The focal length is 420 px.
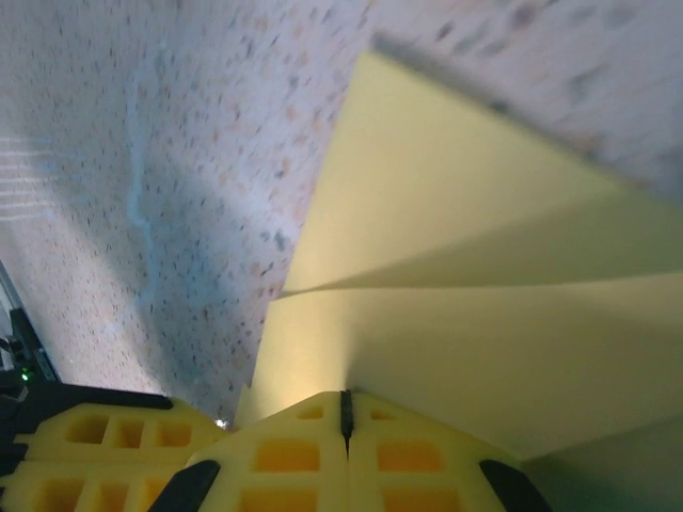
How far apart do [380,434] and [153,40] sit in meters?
0.13

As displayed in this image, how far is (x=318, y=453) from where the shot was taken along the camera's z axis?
6.8 cm

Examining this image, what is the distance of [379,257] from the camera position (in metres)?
0.08

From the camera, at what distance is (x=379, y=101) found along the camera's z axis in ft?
0.24

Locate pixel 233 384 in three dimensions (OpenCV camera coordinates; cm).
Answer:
(-3.6, 4.0, 13.5)

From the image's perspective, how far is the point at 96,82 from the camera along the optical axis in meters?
0.17

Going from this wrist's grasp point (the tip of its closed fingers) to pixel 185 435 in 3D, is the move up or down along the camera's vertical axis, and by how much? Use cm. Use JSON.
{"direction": "down", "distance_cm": 2.0}

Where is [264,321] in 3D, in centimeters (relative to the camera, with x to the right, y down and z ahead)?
(-2.2, 1.7, 11.5)

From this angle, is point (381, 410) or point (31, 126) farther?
point (31, 126)

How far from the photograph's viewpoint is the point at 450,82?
65 millimetres

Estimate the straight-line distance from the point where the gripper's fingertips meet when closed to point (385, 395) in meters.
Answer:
0.01

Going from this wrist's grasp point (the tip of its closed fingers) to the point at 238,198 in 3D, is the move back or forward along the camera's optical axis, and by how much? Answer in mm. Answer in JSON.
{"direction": "forward", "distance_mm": 19}

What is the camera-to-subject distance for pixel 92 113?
0.576 feet

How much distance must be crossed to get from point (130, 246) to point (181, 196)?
57 millimetres

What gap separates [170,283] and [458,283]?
119 mm

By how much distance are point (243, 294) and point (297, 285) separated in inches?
1.07

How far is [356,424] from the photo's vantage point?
7.5 cm

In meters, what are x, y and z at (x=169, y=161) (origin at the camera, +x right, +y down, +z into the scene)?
(-0.057, -0.032, 0.135)

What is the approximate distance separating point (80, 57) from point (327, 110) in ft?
0.49

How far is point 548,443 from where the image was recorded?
6.4 cm

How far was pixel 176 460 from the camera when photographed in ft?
0.38

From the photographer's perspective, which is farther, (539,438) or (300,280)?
(300,280)

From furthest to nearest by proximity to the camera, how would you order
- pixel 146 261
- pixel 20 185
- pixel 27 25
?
pixel 20 185 > pixel 27 25 > pixel 146 261

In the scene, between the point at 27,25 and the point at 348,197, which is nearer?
the point at 348,197

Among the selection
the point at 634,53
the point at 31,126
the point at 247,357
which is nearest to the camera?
the point at 634,53

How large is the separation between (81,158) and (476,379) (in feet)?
0.68

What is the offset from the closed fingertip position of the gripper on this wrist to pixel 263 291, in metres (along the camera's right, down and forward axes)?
(-0.023, -0.026, 0.019)
